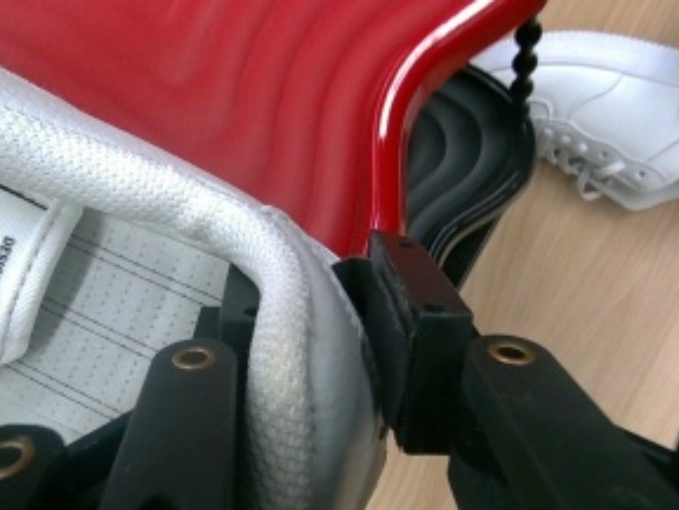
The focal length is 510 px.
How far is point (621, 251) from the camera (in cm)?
45.0
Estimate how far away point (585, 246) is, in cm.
46.1
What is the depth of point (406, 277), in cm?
9.1
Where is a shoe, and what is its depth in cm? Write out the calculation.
Position in the image: (654, 126)
Edges: (653, 204), (669, 49)
Size in the image = sqrt((669 - 653)^2 + (204 - 49)^2) = 156 px
Actual size ≈ 12.0 cm
Depth = focal length * actual size / size in the image = 510 * 12.0 / 156 = 39.2 cm
